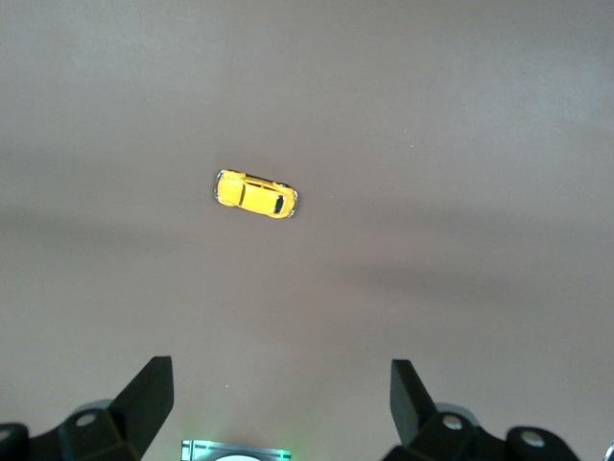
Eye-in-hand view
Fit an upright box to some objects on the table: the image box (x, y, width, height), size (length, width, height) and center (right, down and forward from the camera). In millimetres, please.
yellow toy car: [214, 170, 84, 48], [109, 44, 34], [-67, -49, 499] mm

